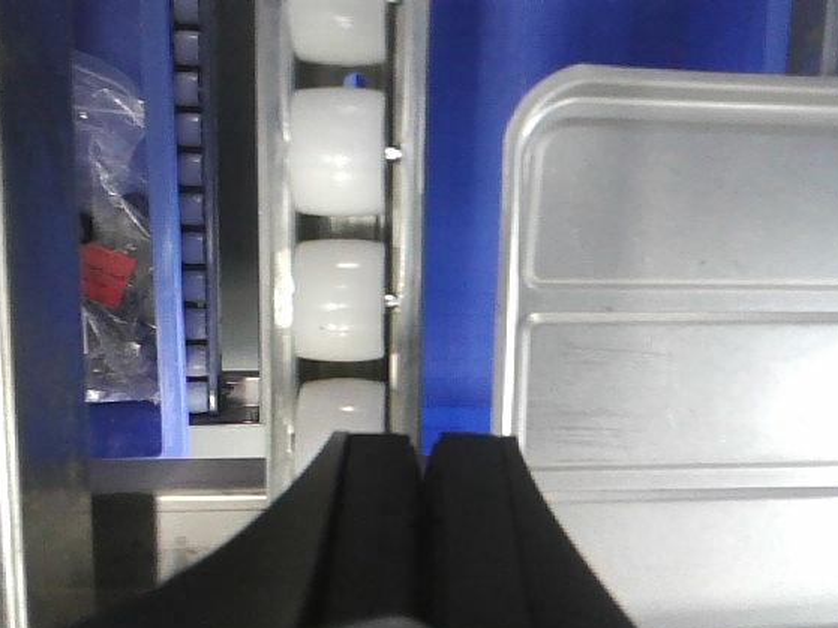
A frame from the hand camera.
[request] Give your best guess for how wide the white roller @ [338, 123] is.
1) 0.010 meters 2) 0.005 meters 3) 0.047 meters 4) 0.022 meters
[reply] 4
